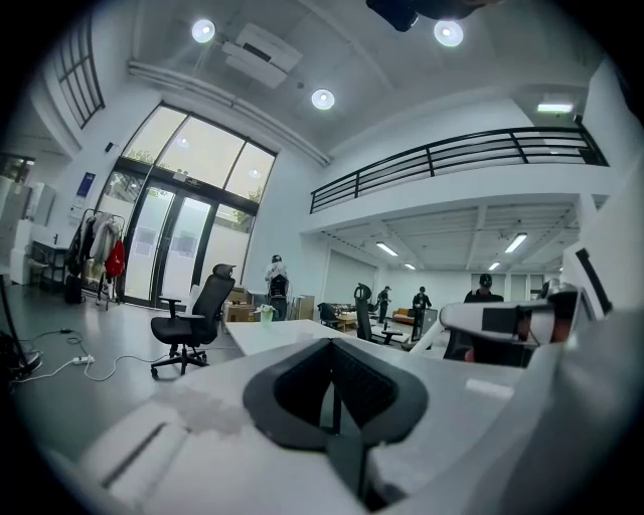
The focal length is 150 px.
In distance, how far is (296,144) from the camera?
11.707 feet

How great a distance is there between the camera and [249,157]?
3.239m

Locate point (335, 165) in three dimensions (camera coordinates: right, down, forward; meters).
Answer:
(0.286, -2.736, 3.906)

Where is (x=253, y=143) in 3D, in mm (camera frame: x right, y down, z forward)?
(-1936, -3164, 3239)

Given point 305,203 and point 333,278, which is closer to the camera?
point 305,203

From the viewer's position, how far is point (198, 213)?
2.597 meters

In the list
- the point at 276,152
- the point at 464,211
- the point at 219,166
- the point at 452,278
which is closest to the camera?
the point at 464,211

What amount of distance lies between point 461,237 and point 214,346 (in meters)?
5.242

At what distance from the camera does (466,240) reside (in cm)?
292.9

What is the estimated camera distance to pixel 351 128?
3285 mm

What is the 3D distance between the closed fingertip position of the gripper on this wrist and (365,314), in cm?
142.2

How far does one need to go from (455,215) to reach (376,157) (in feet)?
6.677

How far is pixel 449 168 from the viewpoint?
1799 millimetres

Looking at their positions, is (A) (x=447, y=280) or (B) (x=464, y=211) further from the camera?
(A) (x=447, y=280)

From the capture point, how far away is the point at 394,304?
594.8cm

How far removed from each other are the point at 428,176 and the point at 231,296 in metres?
4.095

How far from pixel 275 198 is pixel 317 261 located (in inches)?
80.92

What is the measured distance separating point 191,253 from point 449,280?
307.90 inches

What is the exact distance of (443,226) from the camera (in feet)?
8.839

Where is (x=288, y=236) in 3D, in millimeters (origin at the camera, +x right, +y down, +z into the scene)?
(-951, -625, 3792)

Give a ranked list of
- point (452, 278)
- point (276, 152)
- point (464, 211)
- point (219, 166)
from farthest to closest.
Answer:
point (452, 278)
point (276, 152)
point (219, 166)
point (464, 211)

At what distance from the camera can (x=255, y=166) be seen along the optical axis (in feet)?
11.063

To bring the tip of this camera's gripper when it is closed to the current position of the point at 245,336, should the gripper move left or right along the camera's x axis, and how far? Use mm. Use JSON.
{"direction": "left", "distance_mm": 424}

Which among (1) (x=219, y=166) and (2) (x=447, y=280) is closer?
(1) (x=219, y=166)

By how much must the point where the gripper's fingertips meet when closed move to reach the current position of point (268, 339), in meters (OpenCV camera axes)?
(-0.308, 0.357, 0.609)

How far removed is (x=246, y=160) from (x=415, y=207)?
3.978 m

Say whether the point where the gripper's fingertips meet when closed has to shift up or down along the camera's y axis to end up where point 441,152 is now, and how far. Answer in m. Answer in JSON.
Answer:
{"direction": "up", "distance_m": 1.867}
